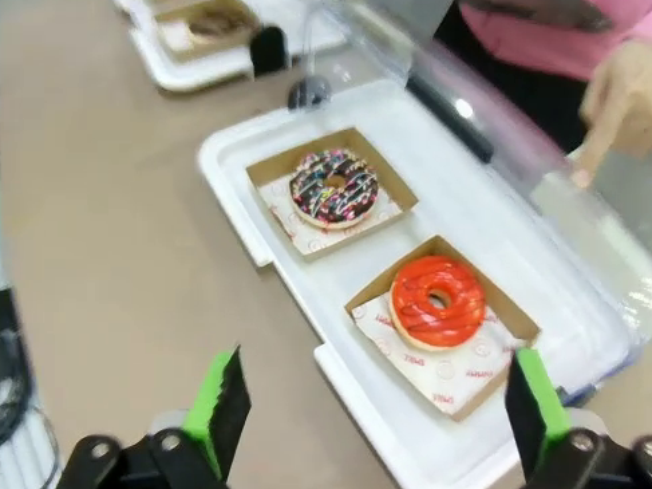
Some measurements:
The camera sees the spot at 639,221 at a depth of 173 cm.
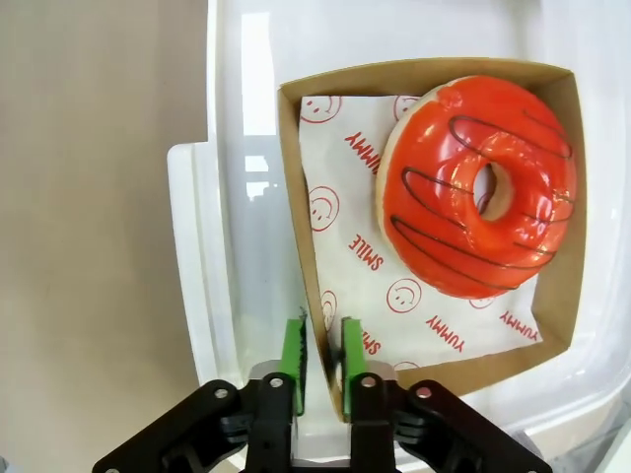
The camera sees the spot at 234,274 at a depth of 15 cm.
